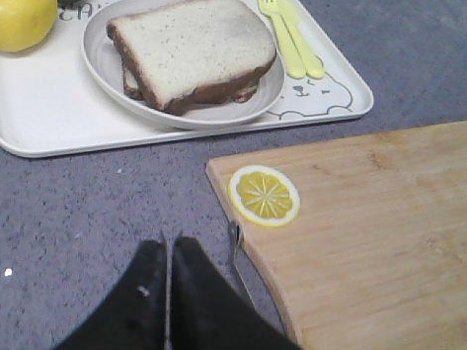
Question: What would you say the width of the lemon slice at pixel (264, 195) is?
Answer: 5.7 cm

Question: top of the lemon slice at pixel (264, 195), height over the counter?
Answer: 2.2 cm

